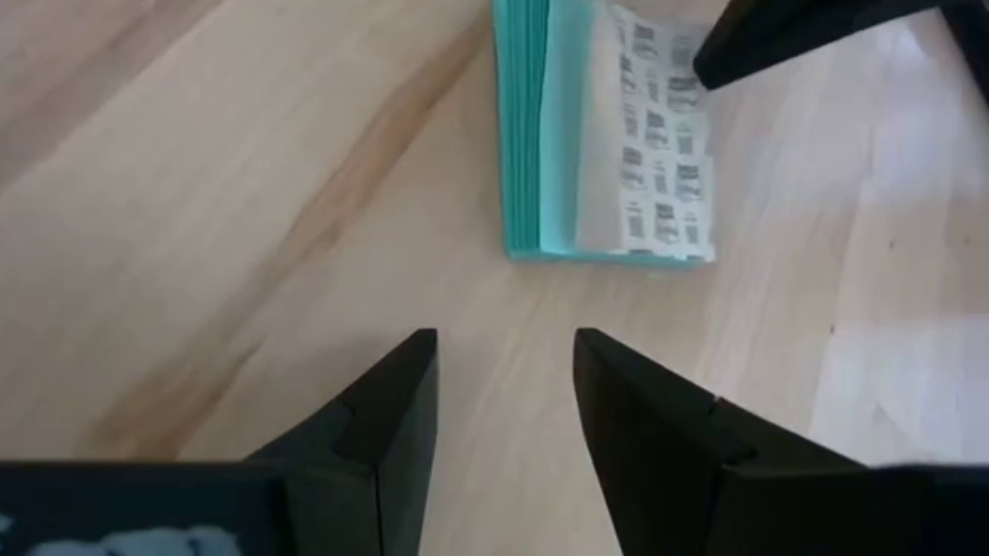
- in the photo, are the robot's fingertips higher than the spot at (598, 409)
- yes
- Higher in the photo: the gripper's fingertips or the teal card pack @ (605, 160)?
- the teal card pack @ (605, 160)
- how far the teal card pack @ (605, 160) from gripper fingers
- ~6.4 centimeters
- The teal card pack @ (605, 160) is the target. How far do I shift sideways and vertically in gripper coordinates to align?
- 3.0 centimeters right and 2.8 centimeters up
